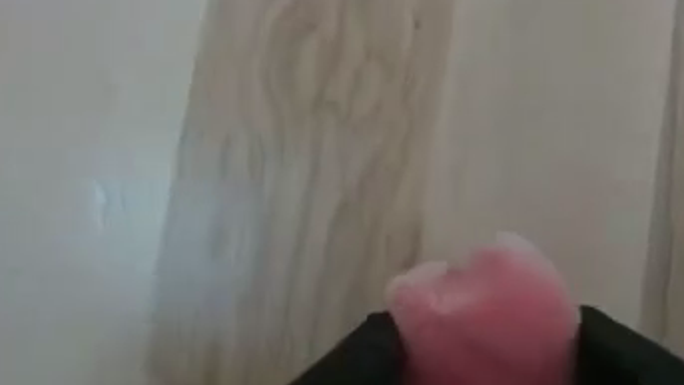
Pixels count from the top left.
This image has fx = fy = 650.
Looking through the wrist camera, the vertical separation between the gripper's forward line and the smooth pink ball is 1.0cm up.
